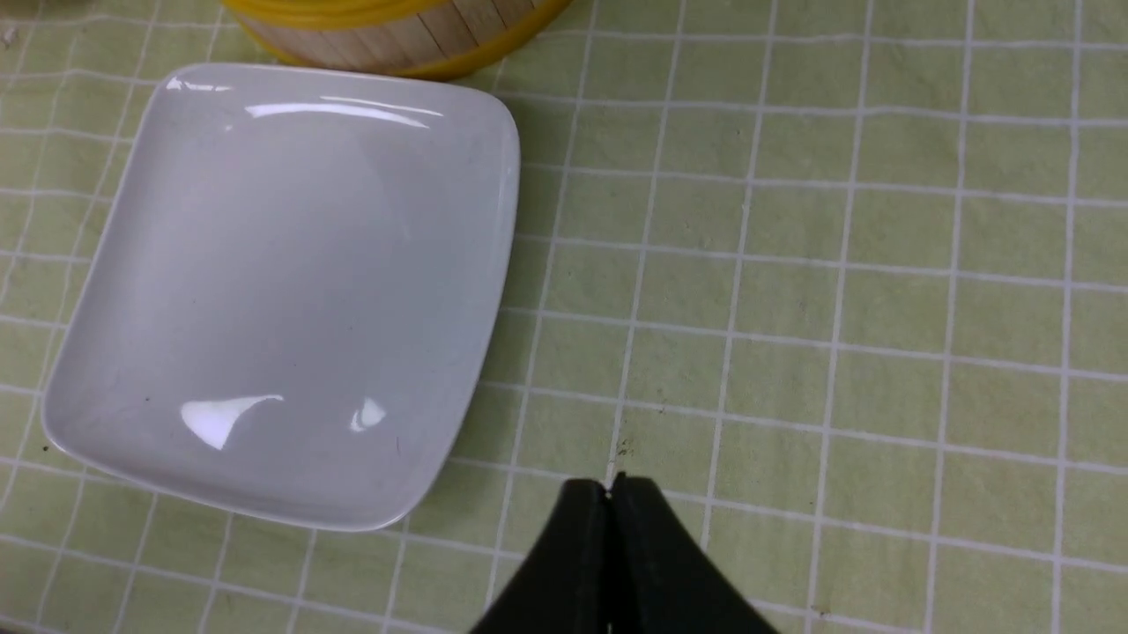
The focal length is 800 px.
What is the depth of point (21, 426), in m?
0.446
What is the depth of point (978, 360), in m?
0.348
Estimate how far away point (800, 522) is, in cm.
34.8
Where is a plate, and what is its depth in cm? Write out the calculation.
Pixel: (283, 283)
Opposite edges: (228, 510), (345, 73)
Span in the image = √((345 − 228)² + (510 − 73)²) = 452 px
Physical span ≈ 23.6 cm
Distance from the camera = focal length × physical span ÷ span in the image = 800 × 23.6 ÷ 452 = 41.8 cm
